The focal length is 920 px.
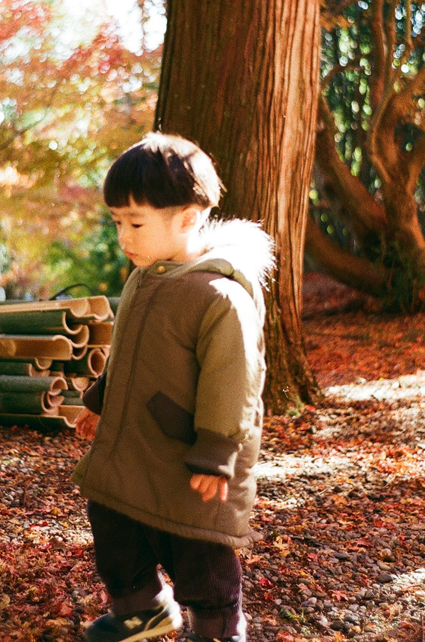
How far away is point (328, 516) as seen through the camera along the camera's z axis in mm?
3488

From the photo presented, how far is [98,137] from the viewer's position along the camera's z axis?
8.47 metres

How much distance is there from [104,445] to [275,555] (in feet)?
3.42

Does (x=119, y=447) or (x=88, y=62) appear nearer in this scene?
(x=119, y=447)

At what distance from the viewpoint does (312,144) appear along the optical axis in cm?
465

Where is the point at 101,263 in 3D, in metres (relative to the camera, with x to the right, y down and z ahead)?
(-1.31, -0.67, 10.76)

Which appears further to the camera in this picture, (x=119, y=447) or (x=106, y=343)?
(x=106, y=343)

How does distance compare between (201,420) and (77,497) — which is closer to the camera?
(201,420)

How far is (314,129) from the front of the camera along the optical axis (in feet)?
15.2

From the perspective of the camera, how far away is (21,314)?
14.6ft

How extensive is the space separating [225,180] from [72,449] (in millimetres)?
1422

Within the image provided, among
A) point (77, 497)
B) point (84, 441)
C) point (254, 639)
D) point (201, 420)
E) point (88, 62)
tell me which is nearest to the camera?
point (201, 420)

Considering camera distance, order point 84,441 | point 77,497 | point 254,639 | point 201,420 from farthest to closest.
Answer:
point 84,441 → point 77,497 → point 254,639 → point 201,420

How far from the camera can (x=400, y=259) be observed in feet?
26.4

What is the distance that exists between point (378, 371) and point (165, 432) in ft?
13.6

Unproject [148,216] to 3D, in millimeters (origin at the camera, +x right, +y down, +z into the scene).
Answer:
(-154, -253, 2208)

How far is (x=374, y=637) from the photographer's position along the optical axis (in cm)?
267

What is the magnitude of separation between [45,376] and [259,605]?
190cm

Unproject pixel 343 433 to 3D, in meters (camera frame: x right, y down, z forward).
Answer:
(0.63, 0.54, 4.58)

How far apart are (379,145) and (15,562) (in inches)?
229

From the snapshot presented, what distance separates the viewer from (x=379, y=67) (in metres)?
7.53

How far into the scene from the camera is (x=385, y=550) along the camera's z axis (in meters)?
3.23

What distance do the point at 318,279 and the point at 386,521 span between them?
23.8 feet
